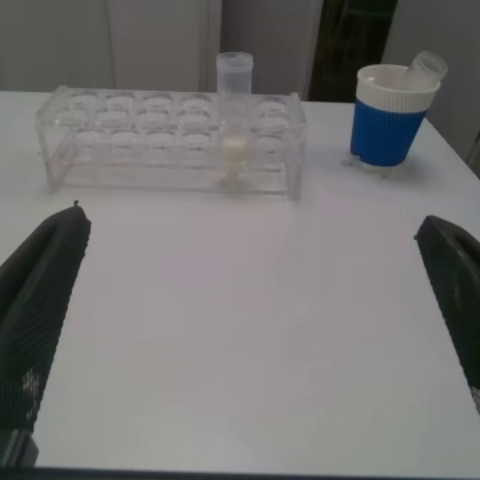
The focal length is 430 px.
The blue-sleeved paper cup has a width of 7 centimeters.
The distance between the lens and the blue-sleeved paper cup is 40 centimeters.
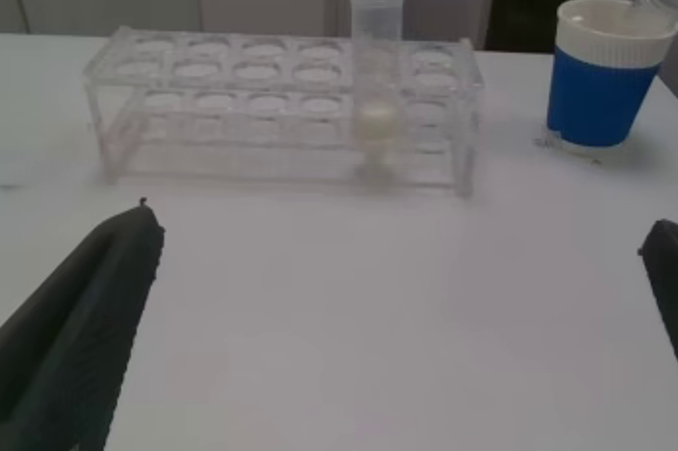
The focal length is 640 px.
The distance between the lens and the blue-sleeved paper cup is 40 centimeters.
